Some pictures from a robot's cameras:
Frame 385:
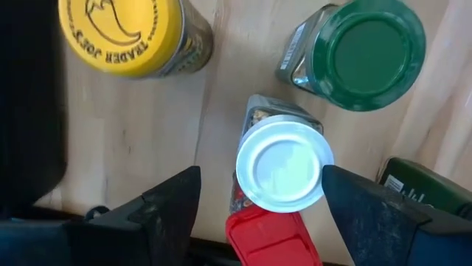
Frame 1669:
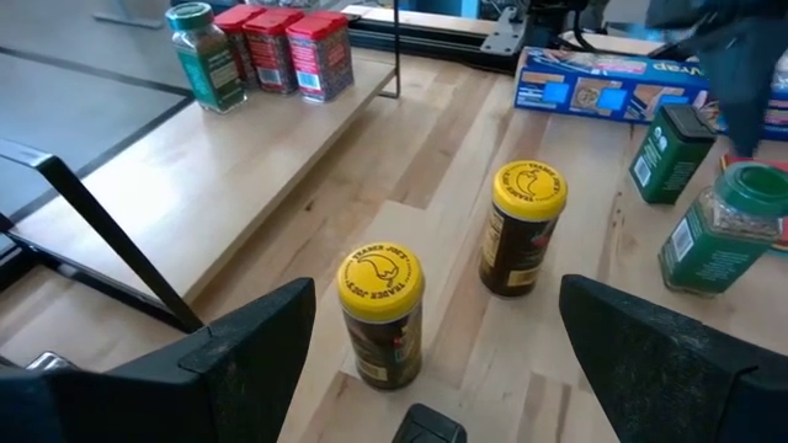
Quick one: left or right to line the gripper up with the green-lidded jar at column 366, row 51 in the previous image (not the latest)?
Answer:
right
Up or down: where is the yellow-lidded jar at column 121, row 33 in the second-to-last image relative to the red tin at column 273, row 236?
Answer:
up
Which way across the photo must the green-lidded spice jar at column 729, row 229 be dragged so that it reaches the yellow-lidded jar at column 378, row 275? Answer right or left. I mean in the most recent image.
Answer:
left
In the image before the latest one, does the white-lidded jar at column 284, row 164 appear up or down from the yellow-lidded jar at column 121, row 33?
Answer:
down
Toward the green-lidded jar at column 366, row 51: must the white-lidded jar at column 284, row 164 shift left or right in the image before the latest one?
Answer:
right
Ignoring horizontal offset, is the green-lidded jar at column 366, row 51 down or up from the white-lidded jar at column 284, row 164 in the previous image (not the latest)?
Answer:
up
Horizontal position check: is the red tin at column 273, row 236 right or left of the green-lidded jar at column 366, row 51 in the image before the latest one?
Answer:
left
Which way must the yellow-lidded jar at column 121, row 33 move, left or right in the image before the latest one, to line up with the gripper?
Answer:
right
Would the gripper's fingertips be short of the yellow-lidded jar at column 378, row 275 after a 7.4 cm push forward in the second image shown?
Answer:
yes
